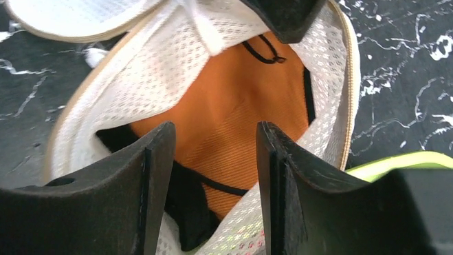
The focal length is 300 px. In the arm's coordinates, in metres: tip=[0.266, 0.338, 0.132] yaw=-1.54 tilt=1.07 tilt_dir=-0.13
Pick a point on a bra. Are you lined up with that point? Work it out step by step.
Bra: at (235, 103)
Going straight down, the gripper lands at: (196, 131)
Gap right in the picture ≈ 0.028 m
Gap up in the picture ≈ 0.020 m
Picture right, in the arm's axes = (cos(yaw), sin(yaw)) = (cos(-1.54), sin(-1.54)) = (0.031, -1.000)
Picture up, in the arm's axes = (-sin(yaw), cos(yaw)) = (1.000, 0.031)
Move = gap right × picture right + gap up × picture up = 0.028 × (0.031, -1.000) + 0.020 × (1.000, 0.031) = (0.021, -0.027) m
Target = tip + move = (0.266, 0.338) + (0.021, -0.027) = (0.287, 0.311) m
Distance to move = √(0.021² + (-0.027)²) = 0.034 m
Lined up (within 0.02 m)? 0.034 ≥ 0.02, so no
